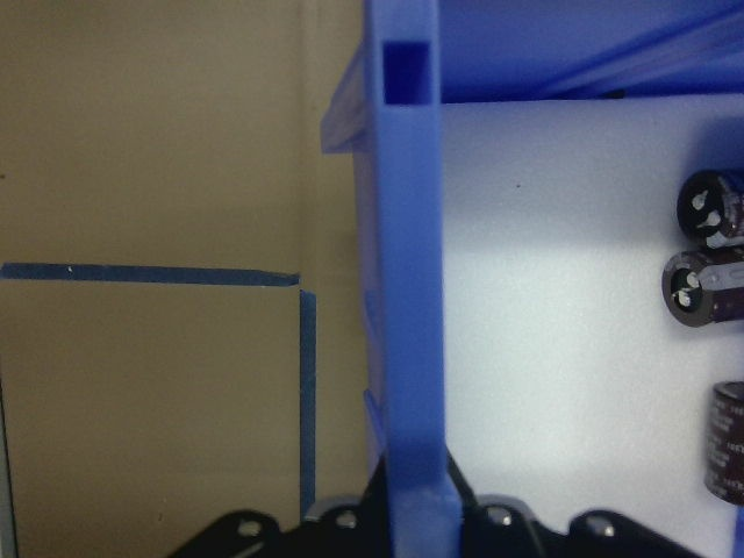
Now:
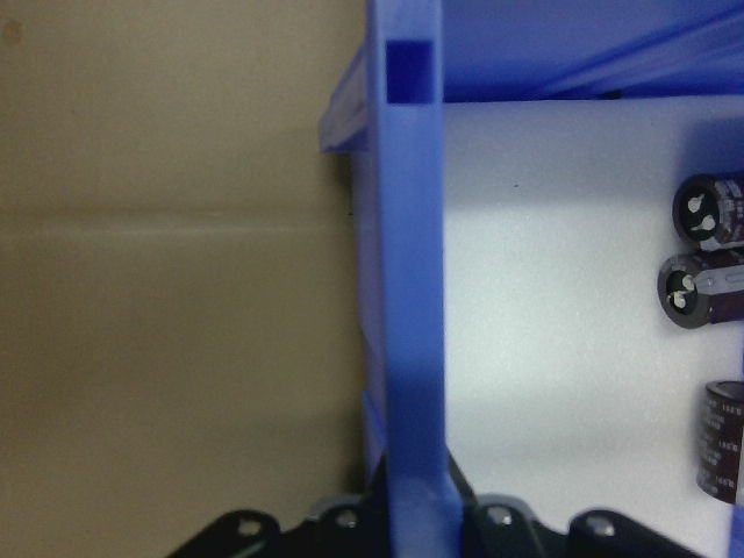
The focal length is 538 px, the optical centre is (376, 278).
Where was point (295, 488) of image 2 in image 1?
[233, 82]
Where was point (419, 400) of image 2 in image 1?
moved
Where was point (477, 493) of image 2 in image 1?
on the gripper
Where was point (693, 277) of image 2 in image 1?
moved
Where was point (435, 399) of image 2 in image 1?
moved
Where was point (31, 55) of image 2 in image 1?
out of view
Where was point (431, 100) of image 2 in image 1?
moved
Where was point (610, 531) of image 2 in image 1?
on the gripper
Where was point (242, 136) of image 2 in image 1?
out of view
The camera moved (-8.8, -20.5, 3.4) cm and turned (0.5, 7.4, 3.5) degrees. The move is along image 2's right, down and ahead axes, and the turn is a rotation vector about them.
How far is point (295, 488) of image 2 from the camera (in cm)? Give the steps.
Match in image 1: (233, 82)
Lens distortion: small
Corrected for the turn = (233, 82) rotated by (-0.5, -7.4, -3.5) degrees = (144, 90)
Disparity in y = 90 - 488 = -398 px
Pixels from centre = 90 - 278 = -188 px
Depth = (focal length × move down - pixels from centre × move ahead) / disparity = (538 × (-20.5) - (-188) × 3.4) / (-398) = (-11029 - (-639.2)) / (-398) = -10389.8 / (-398) = 26.1 cm
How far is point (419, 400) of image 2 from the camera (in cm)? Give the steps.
Match in image 1: it moved, so can't triangulate
Depth by eye ≈ 10.3 cm
